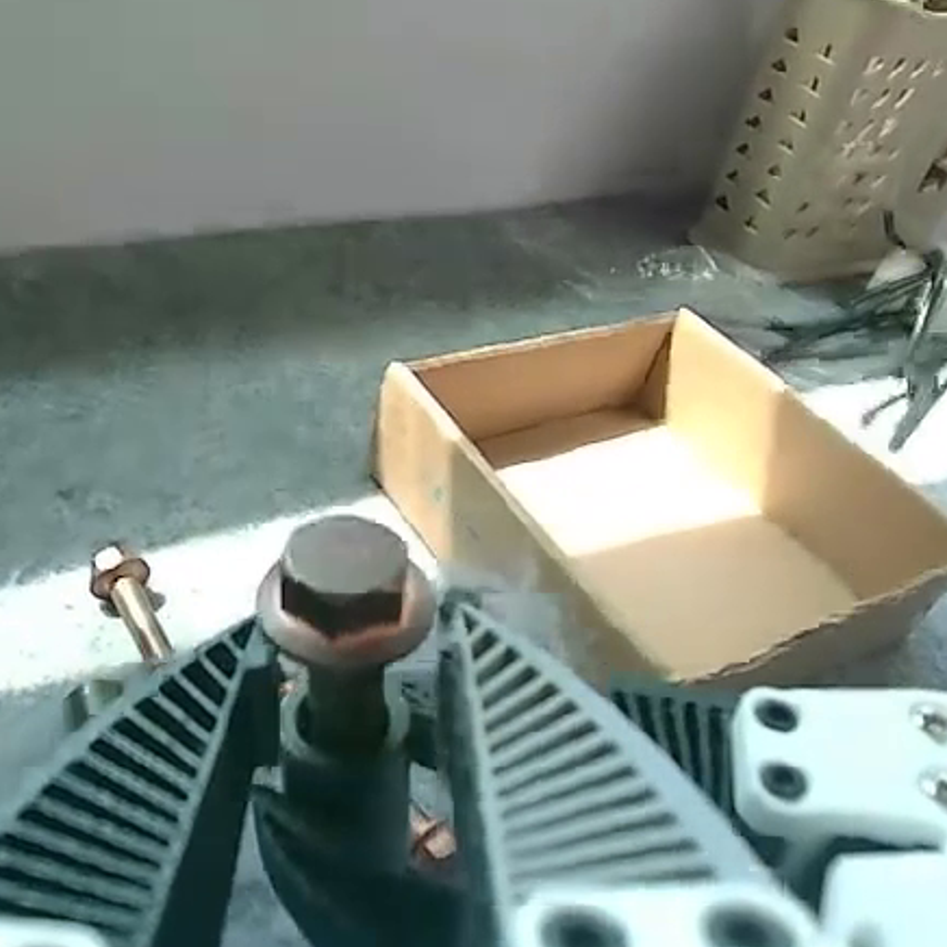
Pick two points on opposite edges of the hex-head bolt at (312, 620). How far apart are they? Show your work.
Real size: about 1.8 cm
Edges: (258, 597), (400, 658)
Size in the image = sqrt((400 - 258)^2 + (658 - 597)^2) = 155 px
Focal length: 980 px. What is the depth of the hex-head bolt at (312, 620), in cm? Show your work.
Depth = focal length * real size / size in the image = 980 * 1.8 / 155 = 11.4 cm
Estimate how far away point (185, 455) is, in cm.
37.8
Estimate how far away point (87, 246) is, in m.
0.481
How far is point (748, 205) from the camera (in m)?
0.537
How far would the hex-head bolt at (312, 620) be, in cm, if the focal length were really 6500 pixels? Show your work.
Depth = focal length * real size / size in the image = 6500 * 1.8 / 155 = 75.5 cm
